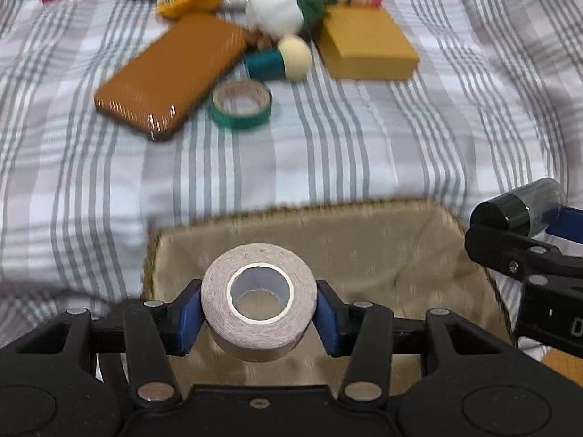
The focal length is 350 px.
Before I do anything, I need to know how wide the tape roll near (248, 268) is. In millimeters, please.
43 mm.
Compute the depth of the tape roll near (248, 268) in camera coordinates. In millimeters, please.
139 mm.
